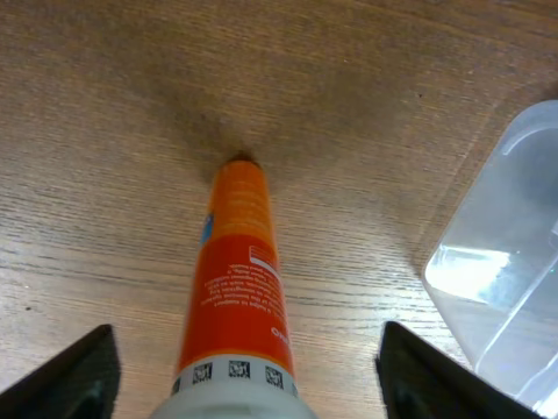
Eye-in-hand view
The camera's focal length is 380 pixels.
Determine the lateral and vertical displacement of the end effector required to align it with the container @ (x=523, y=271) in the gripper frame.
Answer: right 15.8 centimetres / down 5.5 centimetres
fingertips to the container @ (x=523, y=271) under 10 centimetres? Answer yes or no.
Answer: no
